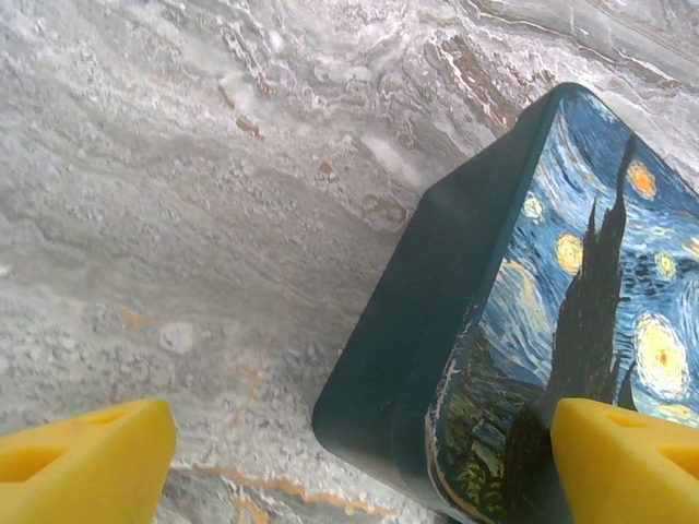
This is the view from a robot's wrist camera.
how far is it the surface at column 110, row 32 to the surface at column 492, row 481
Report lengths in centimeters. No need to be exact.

approx 18 cm

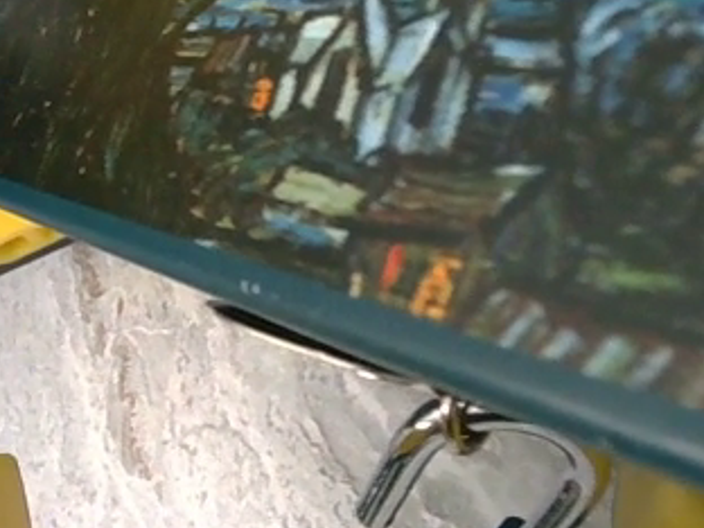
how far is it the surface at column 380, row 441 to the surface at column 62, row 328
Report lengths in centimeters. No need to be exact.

approx 12 cm

